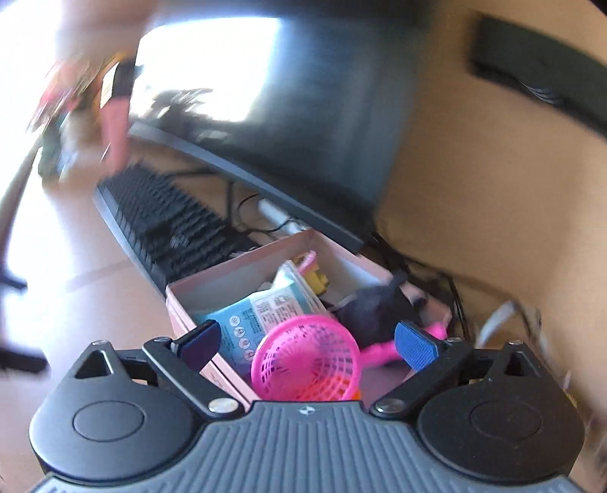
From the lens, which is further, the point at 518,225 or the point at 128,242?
the point at 128,242

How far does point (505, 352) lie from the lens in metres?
0.07

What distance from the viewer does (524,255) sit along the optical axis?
273mm

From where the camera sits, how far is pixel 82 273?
289mm

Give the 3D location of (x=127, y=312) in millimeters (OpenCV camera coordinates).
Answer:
(-193, 57, 263)

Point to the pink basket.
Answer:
(303, 360)

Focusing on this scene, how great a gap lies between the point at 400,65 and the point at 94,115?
1.24 m

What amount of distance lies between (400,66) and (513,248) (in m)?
0.24

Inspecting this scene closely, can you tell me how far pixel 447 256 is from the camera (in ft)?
1.15

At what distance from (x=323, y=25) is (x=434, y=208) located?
10.62 inches

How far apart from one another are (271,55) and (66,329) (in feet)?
1.35

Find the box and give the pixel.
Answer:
[182,319]

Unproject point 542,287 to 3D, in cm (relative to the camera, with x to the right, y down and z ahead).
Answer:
(29.1, 3.4, 26.1)

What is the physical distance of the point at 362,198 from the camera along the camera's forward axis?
276 mm

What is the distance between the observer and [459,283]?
1.119ft

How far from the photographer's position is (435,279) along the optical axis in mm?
338

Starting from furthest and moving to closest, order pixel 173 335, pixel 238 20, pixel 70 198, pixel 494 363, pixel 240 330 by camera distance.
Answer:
1. pixel 70 198
2. pixel 238 20
3. pixel 173 335
4. pixel 240 330
5. pixel 494 363

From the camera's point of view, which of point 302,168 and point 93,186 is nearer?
point 302,168

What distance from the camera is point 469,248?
327mm
